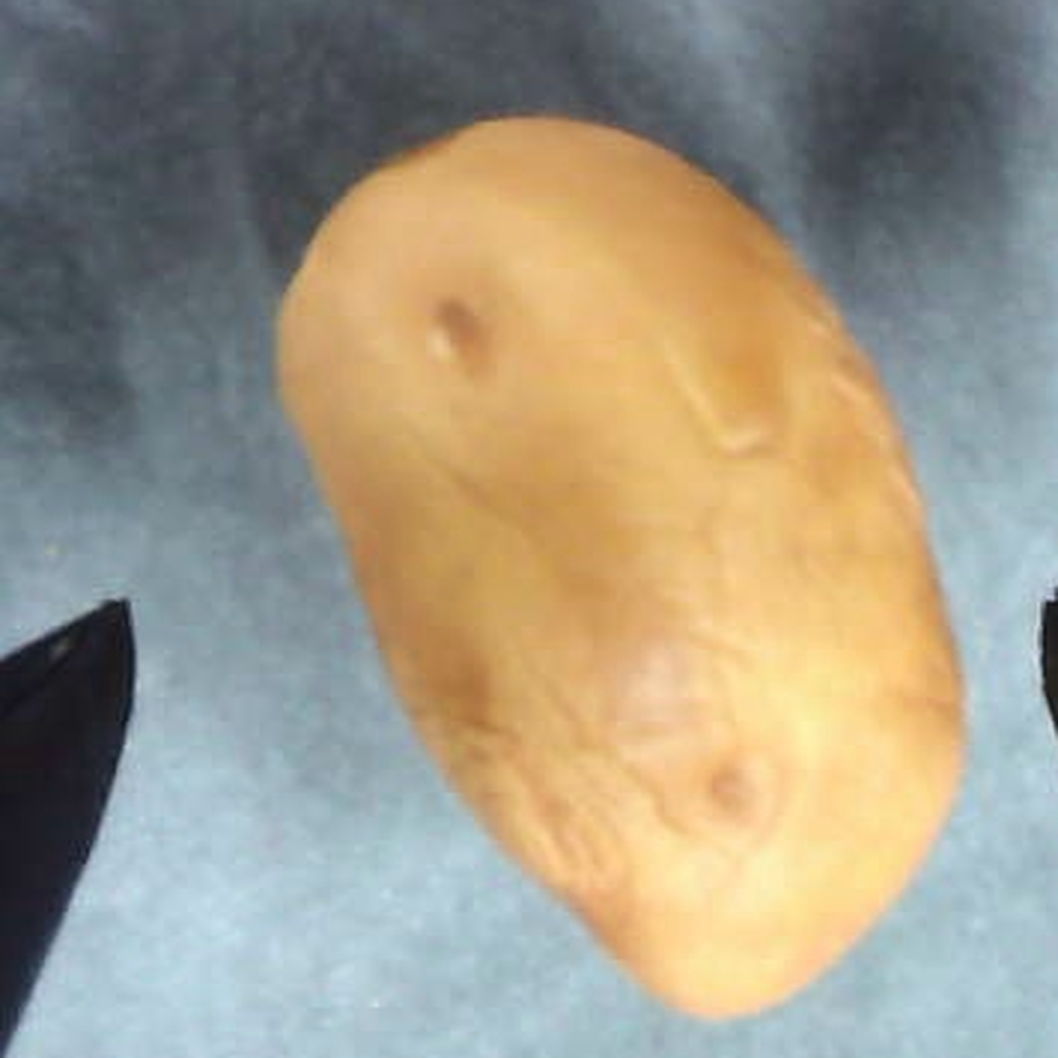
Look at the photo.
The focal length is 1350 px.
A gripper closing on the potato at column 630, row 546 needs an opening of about 2.1 in.
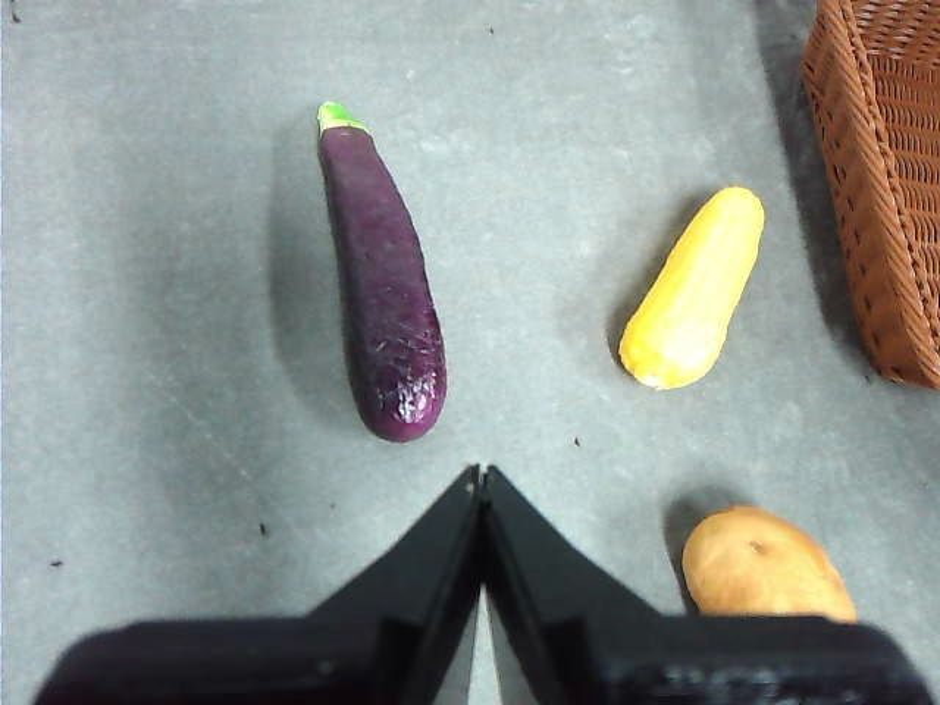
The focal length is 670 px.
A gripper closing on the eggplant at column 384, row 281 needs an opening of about 1.5 in.
